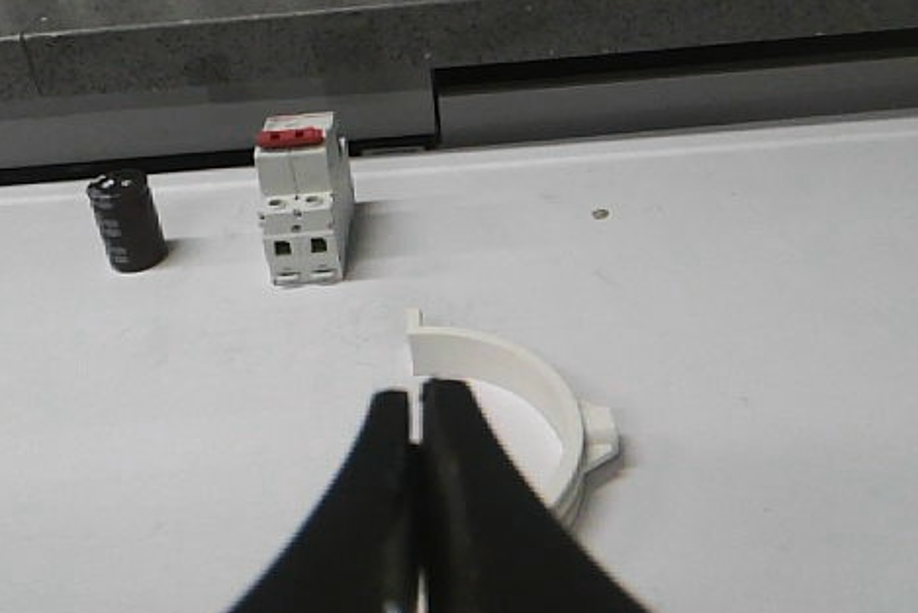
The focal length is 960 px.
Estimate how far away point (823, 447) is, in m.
0.346
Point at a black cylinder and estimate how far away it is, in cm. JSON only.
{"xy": [128, 222], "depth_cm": 48.8}
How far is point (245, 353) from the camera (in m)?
0.432
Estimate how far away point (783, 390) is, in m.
0.373
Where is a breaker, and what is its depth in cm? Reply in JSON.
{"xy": [304, 200], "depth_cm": 45.9}
